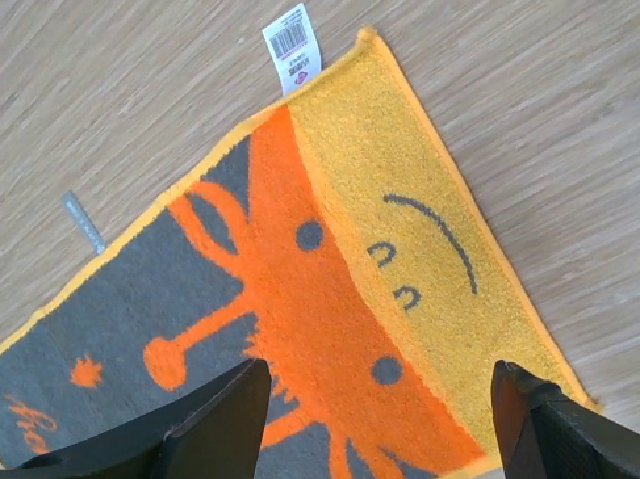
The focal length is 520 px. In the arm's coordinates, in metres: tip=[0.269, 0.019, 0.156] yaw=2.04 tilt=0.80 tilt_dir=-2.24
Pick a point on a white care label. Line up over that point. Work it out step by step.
White care label: pixel (289, 37)
Going straight down, the gripper lands at: (485, 302)
Offset right in the picture ≈ -0.117 m
Offset up in the picture ≈ 0.148 m
Picture right, in the arm's axes = (cos(yaw), sin(yaw)) = (cos(2.04), sin(2.04)) = (-0.452, 0.892)
Picture up, in the arm's axes = (-sin(yaw), cos(yaw)) = (-0.892, -0.452)
Move = offset right × picture right + offset up × picture up = -0.117 × (-0.452, 0.892) + 0.148 × (-0.892, -0.452) = (-0.079, -0.171) m
Goal = tip + move = (0.269, 0.019) + (-0.079, -0.171) = (0.190, -0.152) m
Length of the move = √((-0.079)² + (-0.171)²) = 0.188 m
Lined up to begin with (within 0.02 m)? 0.188 ≥ 0.02, so no
